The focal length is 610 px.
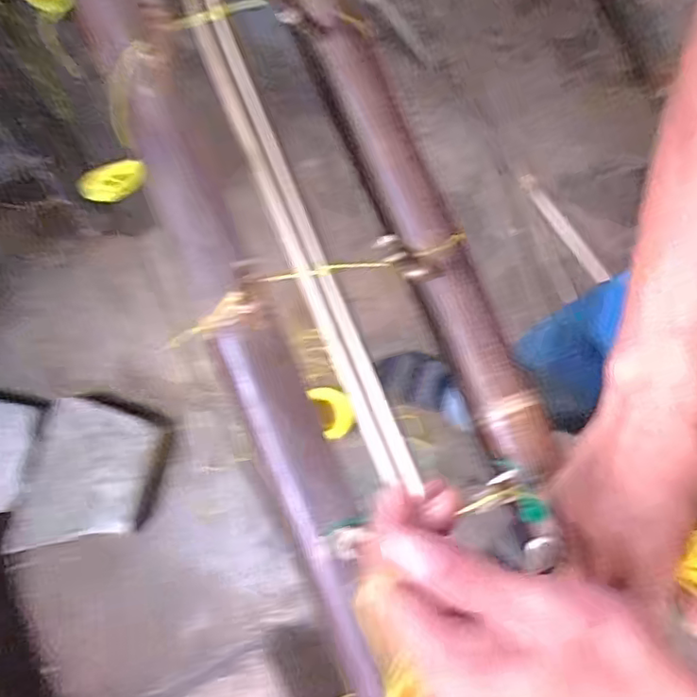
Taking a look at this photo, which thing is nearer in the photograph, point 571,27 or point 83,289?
point 83,289

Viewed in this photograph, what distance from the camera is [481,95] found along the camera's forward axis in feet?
4.600

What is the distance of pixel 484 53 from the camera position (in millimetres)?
1406

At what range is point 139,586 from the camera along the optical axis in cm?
115.8

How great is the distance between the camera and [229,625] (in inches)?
45.72

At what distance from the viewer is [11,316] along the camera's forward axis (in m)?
1.211

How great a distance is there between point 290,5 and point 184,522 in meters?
1.004

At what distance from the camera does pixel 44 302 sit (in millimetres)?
1237

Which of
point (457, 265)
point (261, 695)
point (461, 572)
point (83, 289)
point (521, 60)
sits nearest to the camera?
point (461, 572)

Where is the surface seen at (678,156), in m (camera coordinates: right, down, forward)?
(0.167, -0.097, 0.310)

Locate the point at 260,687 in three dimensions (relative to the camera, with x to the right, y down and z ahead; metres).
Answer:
(-0.137, 0.523, 0.949)

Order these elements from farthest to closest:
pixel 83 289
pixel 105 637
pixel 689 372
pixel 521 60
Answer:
pixel 521 60 → pixel 83 289 → pixel 105 637 → pixel 689 372

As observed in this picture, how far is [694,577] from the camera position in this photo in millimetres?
286

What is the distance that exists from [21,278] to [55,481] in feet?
1.355

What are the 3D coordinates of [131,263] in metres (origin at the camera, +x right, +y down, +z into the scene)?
(-0.445, -0.174, 1.261)

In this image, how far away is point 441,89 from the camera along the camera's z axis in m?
1.389

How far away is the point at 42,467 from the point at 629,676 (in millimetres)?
1145

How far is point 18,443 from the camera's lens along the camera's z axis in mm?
1119

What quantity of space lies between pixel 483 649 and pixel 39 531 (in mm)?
1116

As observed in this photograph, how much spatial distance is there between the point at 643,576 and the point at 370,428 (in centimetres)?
18.0

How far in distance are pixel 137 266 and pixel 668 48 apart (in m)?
1.267

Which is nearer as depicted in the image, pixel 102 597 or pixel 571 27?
pixel 102 597

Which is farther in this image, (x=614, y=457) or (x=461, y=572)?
(x=614, y=457)
